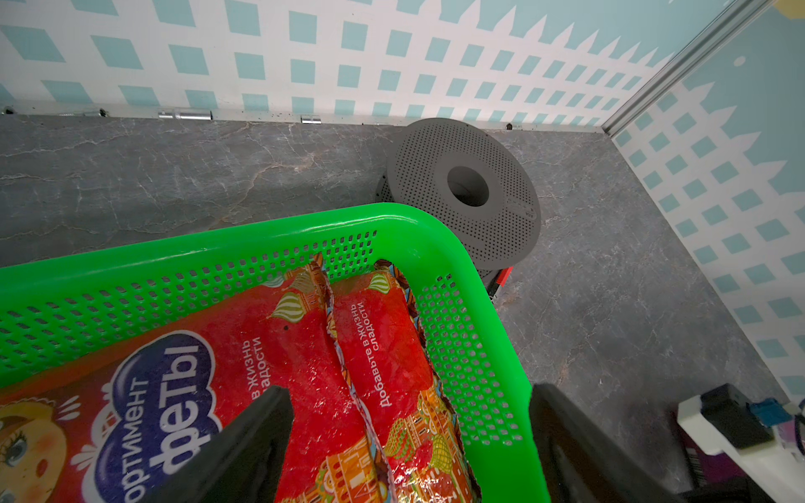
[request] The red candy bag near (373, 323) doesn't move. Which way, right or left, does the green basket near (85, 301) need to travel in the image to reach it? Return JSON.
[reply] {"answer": "right"}
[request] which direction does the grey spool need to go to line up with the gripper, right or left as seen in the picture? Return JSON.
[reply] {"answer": "left"}
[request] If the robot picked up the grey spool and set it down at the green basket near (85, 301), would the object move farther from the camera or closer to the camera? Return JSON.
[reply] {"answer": "closer"}
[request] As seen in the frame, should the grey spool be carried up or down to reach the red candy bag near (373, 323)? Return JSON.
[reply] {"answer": "down"}
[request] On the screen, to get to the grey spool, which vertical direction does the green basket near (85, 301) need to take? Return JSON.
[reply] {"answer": "up"}
